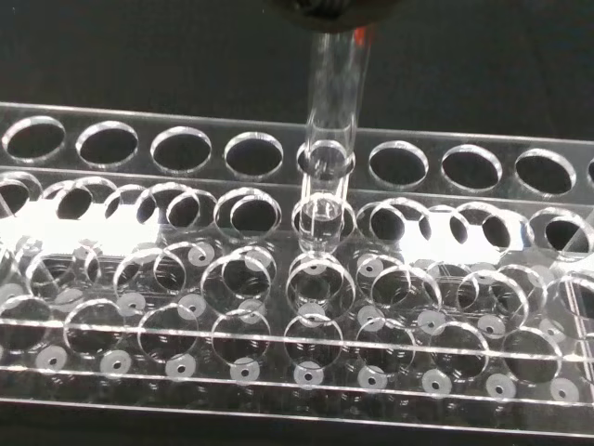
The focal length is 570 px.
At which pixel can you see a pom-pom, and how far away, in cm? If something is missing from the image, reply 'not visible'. not visible
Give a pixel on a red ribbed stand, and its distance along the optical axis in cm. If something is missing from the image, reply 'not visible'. not visible
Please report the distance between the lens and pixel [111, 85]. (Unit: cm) around 29.7 cm
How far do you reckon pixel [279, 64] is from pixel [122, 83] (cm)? around 8.4 cm
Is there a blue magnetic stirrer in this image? no
